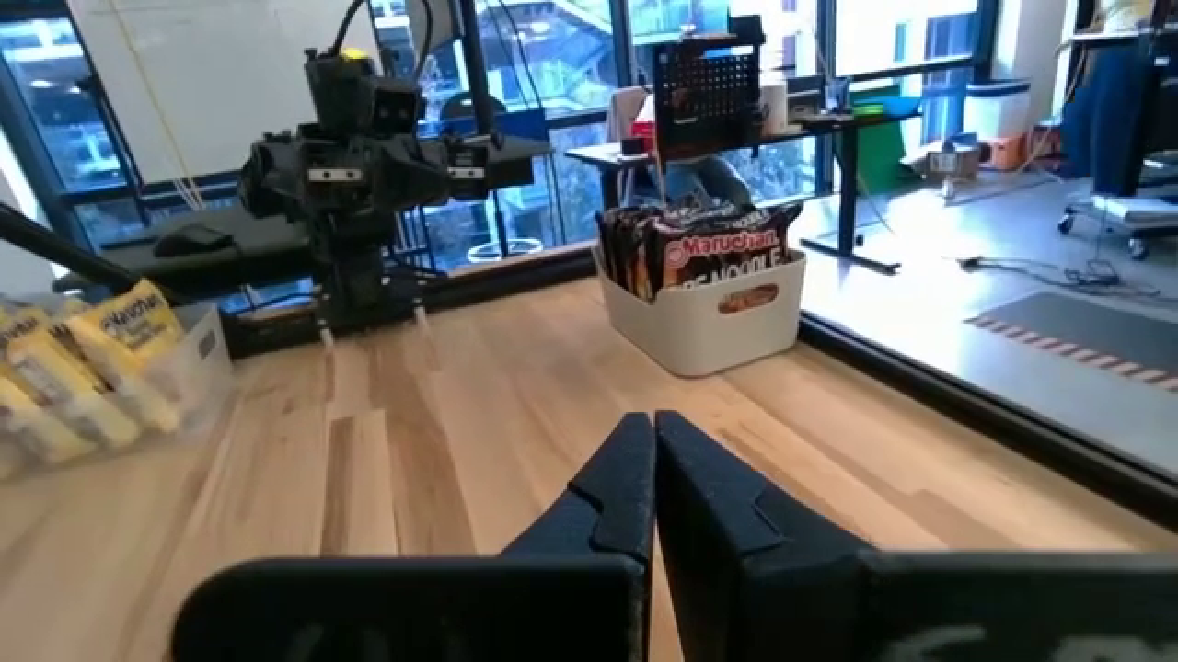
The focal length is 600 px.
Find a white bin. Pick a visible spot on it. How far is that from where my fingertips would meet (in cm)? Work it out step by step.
Where the fingertips would meet: at (657, 433), depth ≈ 10.9 cm
White bin: at (709, 328), depth ≈ 48.4 cm
Ahead = object depth - fingertip depth = 48.4 - 10.9 = 37.5 cm
Right of the fingertips ≈ 7.8 cm
Down from the fingertips ≈ -2.1 cm
Straight-line distance = sqrt(ahead^2 + right^2 + down^2) = sqrt(37.5^2 + 7.8^2 + (-2.1)^2) = 38.4 cm
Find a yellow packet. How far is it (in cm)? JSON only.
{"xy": [50, 368], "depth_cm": 45.8}
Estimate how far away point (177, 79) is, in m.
2.298
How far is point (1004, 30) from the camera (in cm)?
454.2
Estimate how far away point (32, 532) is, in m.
0.408
